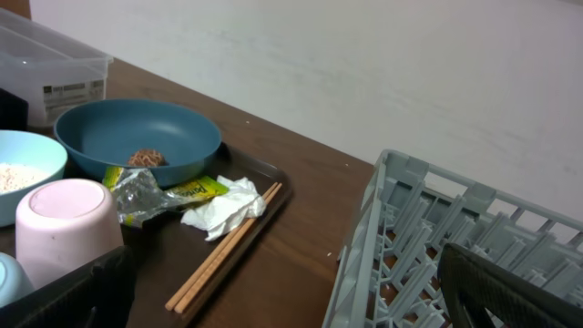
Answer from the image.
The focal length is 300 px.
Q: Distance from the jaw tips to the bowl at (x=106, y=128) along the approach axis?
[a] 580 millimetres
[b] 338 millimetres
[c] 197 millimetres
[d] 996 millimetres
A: b
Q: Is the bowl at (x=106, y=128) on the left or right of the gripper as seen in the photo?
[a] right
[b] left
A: b
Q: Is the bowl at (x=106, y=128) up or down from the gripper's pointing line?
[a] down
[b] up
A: a
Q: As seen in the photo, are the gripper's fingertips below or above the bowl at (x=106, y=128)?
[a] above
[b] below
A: b
